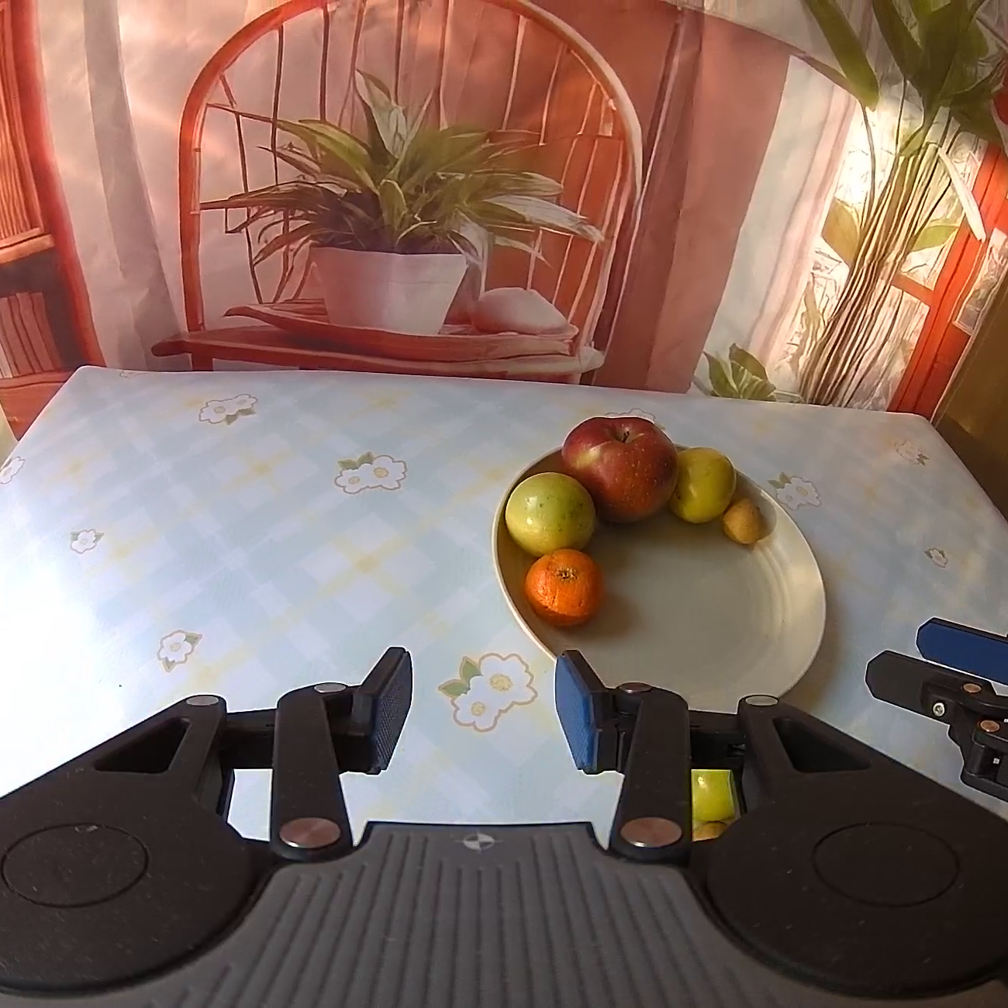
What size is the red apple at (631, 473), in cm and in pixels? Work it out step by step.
Actual span ≈ 6.6 cm
Edge pixels: (589, 418), (659, 510)
Span in the image = sqrt((659 - 589)^2 + (510 - 418)^2) = 116 px
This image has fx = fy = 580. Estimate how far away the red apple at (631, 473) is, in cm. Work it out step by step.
Depth = focal length * actual span / span in the image = 580 * 6.6 / 116 = 33.0 cm
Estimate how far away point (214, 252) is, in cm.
45.9
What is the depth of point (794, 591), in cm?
31.1
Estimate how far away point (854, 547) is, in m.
0.36
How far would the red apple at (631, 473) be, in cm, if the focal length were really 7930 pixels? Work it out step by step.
Depth = focal length * actual span / span in the image = 7930 * 6.6 / 116 = 451.2 cm
